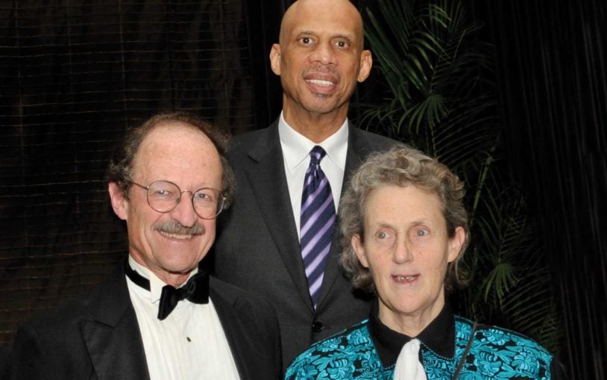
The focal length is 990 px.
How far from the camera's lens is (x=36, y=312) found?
17.0ft

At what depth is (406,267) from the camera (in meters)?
2.53

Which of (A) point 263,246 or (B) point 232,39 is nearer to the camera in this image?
(A) point 263,246

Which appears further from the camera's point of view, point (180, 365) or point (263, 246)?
point (263, 246)

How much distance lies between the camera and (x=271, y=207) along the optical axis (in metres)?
3.20

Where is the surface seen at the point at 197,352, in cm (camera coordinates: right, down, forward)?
(-27, 42, 254)

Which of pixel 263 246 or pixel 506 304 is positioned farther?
pixel 506 304

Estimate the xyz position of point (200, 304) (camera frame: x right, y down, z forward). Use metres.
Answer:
(-0.27, 0.31, 2.64)

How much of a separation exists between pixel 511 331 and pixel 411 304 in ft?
0.89

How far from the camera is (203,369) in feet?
8.29

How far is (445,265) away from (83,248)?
303 centimetres

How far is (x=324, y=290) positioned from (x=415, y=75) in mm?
1652

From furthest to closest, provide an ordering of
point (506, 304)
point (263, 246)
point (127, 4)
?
1. point (127, 4)
2. point (506, 304)
3. point (263, 246)

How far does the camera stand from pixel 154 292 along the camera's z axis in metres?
2.54

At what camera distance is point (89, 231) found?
17.1 ft

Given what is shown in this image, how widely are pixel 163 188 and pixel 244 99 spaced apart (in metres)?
2.96

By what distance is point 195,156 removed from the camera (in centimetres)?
257

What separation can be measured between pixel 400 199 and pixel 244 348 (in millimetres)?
578

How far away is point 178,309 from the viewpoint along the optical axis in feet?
8.47

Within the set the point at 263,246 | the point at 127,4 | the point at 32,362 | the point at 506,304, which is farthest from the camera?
the point at 127,4

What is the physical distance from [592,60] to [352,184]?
75.2 inches

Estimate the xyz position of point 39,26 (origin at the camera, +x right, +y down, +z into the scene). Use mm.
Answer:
(-1390, -861, 5195)

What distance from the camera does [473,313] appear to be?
446 centimetres
